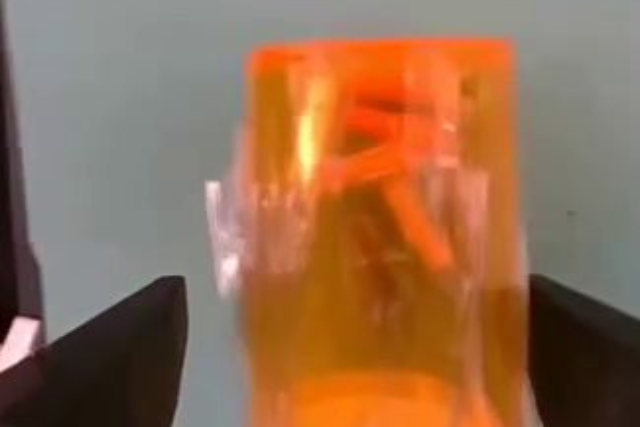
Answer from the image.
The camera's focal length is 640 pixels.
Seen from the wrist camera, the amber-orange bottle is offset from the fingertips by 2 mm right.
Judging by the wrist camera, the tool tip reaches alignment with the amber-orange bottle by moving up.
